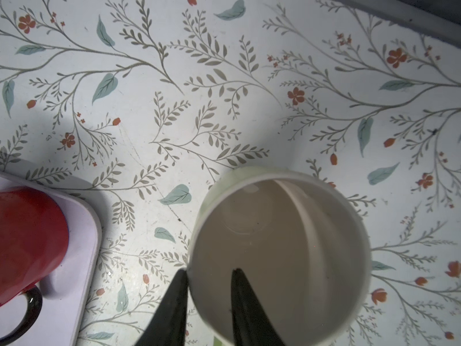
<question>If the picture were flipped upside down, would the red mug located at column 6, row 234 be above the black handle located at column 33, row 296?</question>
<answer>no</answer>
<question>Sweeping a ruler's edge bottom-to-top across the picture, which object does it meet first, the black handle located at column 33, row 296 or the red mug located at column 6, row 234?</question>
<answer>the black handle</answer>
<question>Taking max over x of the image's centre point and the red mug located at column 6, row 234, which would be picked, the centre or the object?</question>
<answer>the centre</answer>
